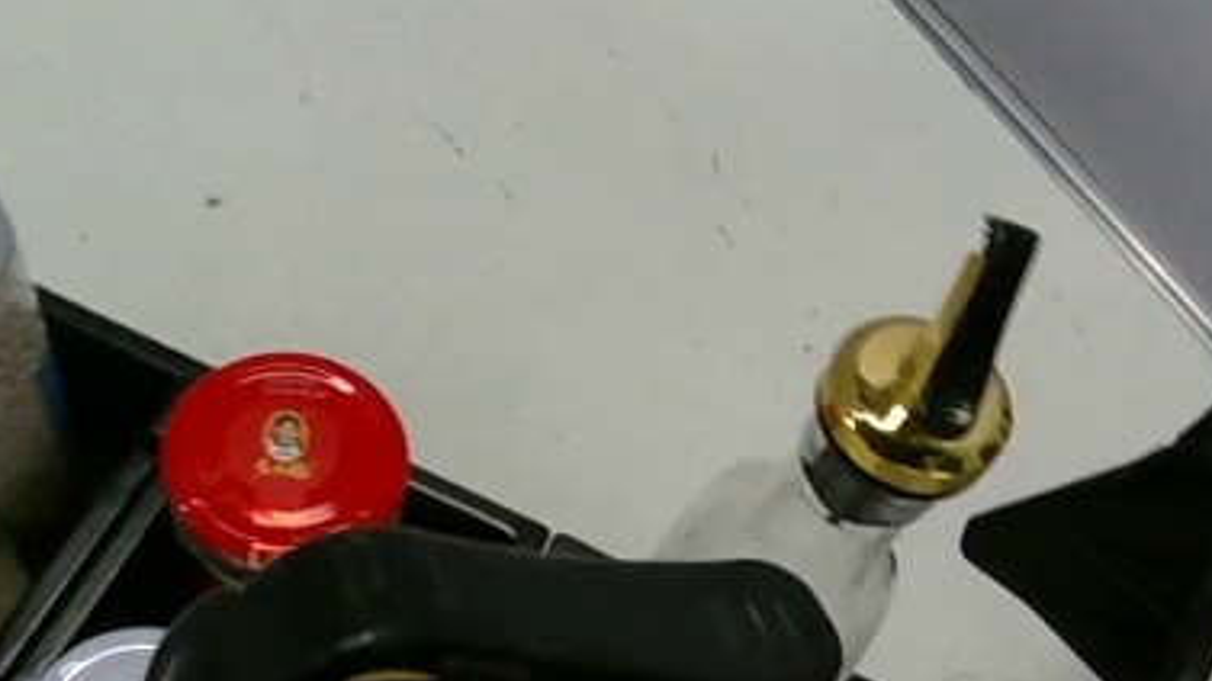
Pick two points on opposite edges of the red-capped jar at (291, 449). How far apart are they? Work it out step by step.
True size ≈ 6.4 cm
Endpoints: (172, 497), (393, 409)
Apparent size = sqrt((393 - 172)^2 + (497 - 409)^2) = 238 px
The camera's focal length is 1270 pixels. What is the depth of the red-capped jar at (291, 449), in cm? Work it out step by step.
Depth = focal length * true size / apparent size = 1270 * 6.4 / 238 = 34.2 cm
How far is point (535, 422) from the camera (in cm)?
52.4
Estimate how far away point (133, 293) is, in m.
0.512
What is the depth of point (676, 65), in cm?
63.4
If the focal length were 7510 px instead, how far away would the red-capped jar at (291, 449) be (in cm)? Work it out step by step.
Depth = focal length * true size / apparent size = 7510 * 6.4 / 238 = 201.9 cm
